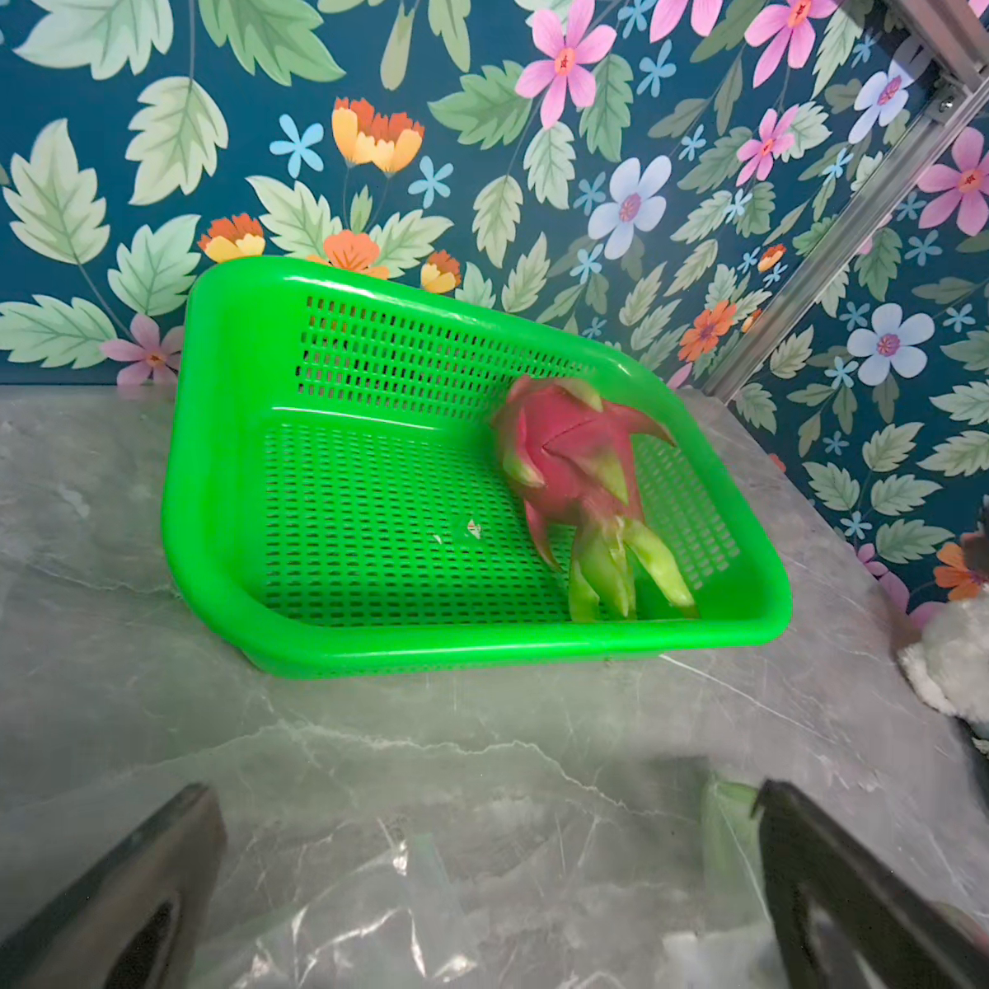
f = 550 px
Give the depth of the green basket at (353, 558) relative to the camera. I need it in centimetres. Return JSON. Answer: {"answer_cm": 35.5}
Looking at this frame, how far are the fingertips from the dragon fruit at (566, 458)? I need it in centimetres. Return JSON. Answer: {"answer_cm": 30.3}
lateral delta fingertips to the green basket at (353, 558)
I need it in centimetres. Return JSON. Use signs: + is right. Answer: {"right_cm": -9.4}
